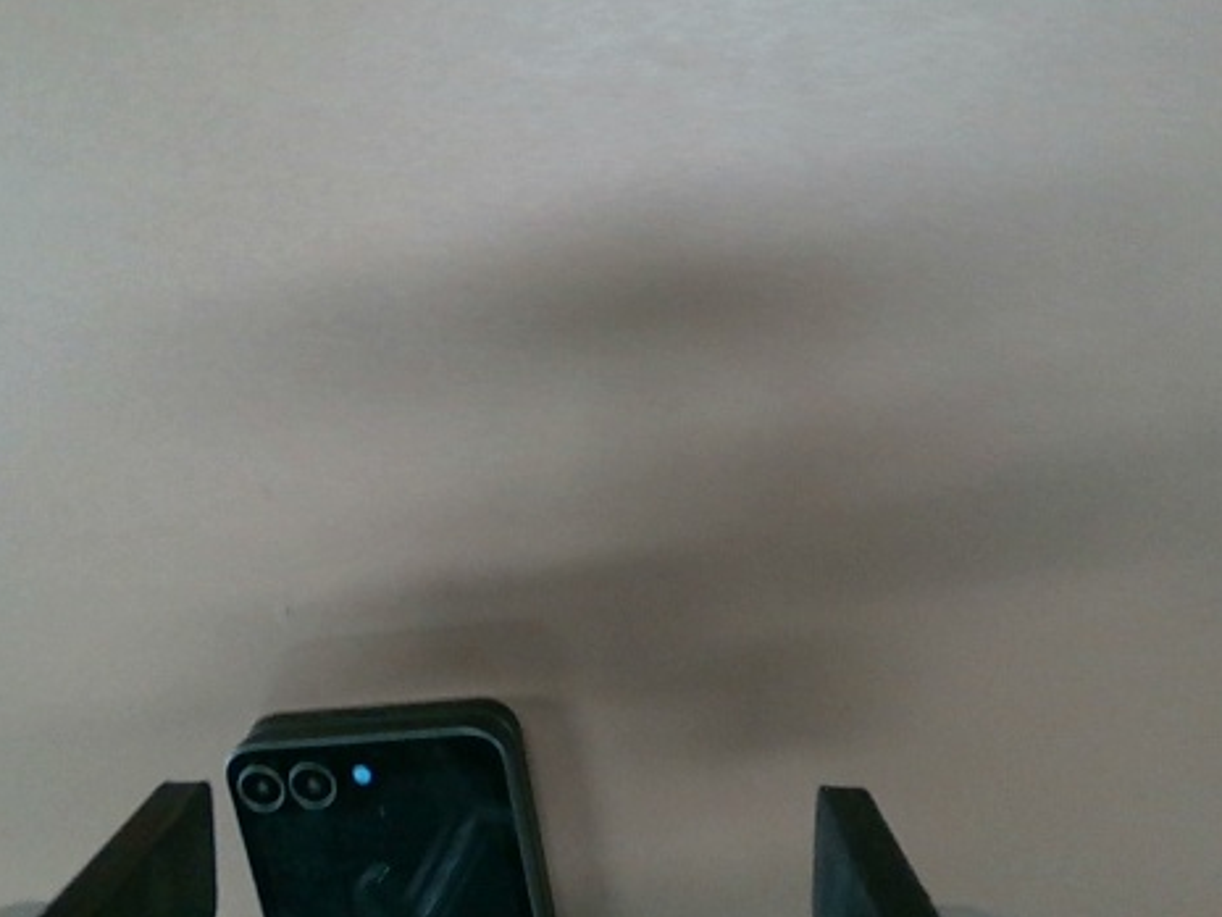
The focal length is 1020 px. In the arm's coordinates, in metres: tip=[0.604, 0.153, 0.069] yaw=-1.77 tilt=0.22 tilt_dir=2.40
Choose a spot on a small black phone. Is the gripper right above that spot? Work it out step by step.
Small black phone: at (390, 821)
Where the gripper would land: (576, 594)
Offset right in the picture: about -0.044 m
Offset up in the picture: about -0.055 m
Picture right, in the arm's axes = (cos(yaw), sin(yaw)) = (cos(-1.77), sin(-1.77)) = (-0.198, -0.980)
Picture up, in the arm's axes = (-sin(yaw), cos(yaw)) = (0.980, -0.198)
Move = offset right * picture right + offset up * picture up = -0.044 * (-0.198, -0.980) + (-0.055) * (0.980, -0.198) = (-0.045, 0.054) m
Target = tip + move = (0.604, 0.153) + (-0.045, 0.054) = (0.559, 0.207) m
Distance to move = sqrt((-0.045)^2 + 0.054^2) = 0.070 m
Lined up (within 0.02 m)? 0.070 >= 0.02, so no
